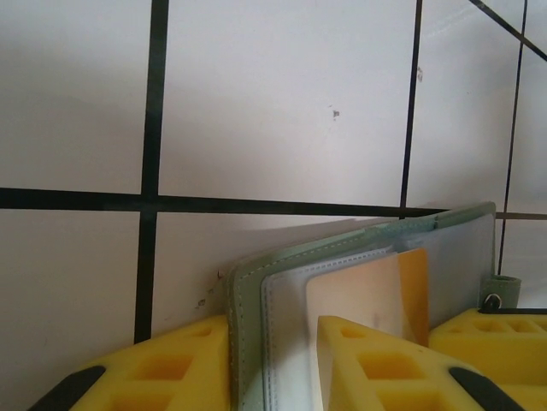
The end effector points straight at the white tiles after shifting one millimetre right and fifty-six millimetres up.
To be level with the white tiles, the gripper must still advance thirty-three millimetres.
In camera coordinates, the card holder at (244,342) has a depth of eighty-eight millimetres.
